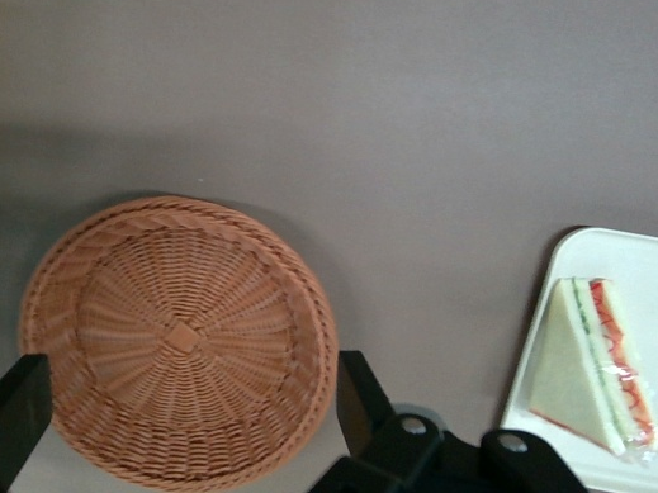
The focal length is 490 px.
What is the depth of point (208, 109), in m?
0.452
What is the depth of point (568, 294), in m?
0.451
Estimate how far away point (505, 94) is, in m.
0.433
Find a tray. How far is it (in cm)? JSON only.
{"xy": [624, 257], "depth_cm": 45.3}
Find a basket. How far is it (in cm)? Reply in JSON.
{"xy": [181, 322], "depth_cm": 48.2}
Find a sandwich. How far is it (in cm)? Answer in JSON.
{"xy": [590, 390], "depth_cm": 40.1}
